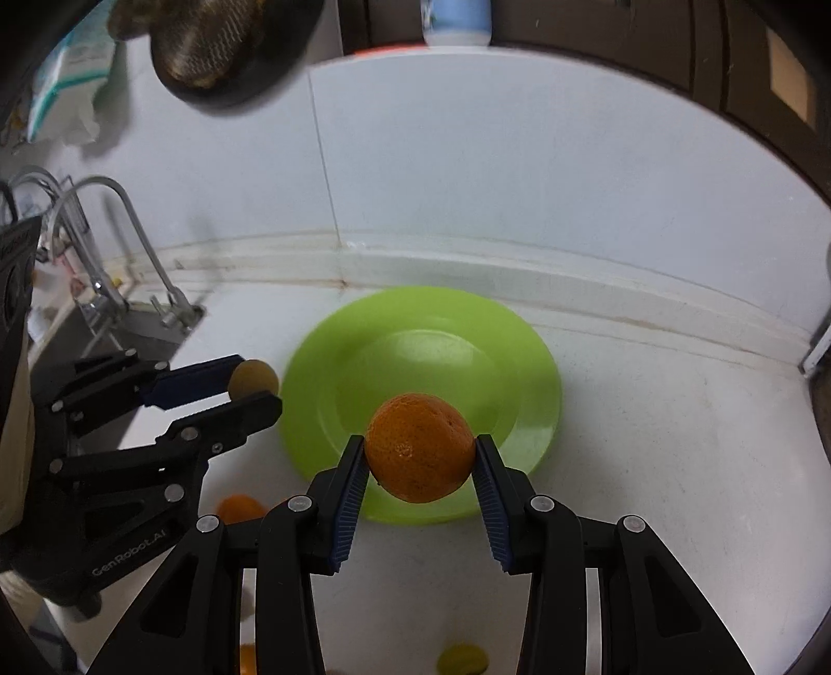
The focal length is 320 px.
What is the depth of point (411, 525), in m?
0.185
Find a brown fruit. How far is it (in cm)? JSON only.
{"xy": [419, 450], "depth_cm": 9.9}
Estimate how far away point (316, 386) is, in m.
0.246
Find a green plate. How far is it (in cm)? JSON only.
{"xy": [460, 348], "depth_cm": 27.2}
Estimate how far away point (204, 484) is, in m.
0.201
